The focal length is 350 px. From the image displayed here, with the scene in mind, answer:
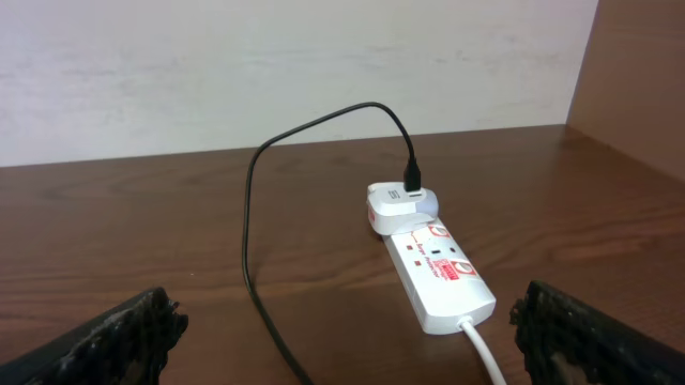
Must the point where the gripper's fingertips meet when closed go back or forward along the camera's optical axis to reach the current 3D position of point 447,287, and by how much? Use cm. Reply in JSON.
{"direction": "forward", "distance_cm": 19.3}

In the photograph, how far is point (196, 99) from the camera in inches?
21.59

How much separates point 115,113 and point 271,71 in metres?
0.253

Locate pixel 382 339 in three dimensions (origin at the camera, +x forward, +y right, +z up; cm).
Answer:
(27.0, 3.4, -11.6)

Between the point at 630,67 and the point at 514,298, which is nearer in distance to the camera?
the point at 514,298

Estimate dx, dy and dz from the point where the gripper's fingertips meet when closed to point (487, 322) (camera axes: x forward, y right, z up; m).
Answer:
(0.188, 0.122, -0.073)

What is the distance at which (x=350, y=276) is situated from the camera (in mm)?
331

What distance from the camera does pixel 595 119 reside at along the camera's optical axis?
0.615m

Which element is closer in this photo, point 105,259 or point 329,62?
point 105,259

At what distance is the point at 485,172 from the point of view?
1.680 ft

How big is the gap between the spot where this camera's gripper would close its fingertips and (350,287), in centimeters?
23.1

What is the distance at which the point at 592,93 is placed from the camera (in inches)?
24.28

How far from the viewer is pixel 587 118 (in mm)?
632

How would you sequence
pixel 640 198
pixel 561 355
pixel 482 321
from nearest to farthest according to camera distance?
pixel 561 355, pixel 482 321, pixel 640 198

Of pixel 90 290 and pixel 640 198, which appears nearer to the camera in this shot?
pixel 90 290

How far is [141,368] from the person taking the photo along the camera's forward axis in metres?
0.076

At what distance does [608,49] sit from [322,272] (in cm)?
61.5

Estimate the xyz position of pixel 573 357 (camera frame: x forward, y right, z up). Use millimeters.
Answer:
(73, 50, -36)

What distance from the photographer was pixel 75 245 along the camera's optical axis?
0.382 m

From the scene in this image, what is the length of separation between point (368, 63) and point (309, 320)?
1.401 feet

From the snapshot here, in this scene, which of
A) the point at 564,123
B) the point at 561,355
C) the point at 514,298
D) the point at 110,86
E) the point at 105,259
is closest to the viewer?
the point at 561,355

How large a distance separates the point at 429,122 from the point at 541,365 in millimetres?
588

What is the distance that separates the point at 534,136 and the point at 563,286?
39.4cm

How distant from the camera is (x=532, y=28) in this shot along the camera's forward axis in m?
0.582

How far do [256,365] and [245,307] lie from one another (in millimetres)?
58

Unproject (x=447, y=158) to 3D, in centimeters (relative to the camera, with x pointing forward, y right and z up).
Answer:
(55.3, 17.3, 5.1)

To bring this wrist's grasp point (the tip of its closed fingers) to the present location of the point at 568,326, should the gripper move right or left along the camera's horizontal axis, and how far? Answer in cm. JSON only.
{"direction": "right", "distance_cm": 4.9}
